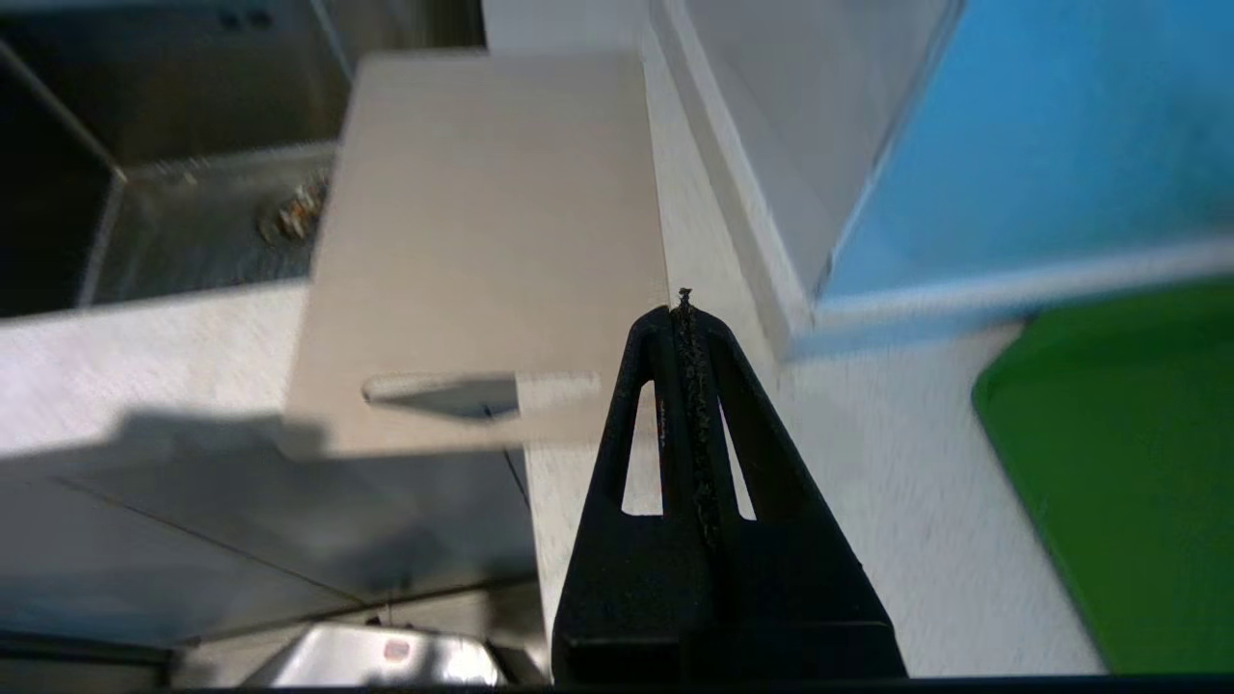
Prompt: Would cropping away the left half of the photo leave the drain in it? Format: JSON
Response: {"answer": "no"}

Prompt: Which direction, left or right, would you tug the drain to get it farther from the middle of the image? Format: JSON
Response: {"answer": "left"}

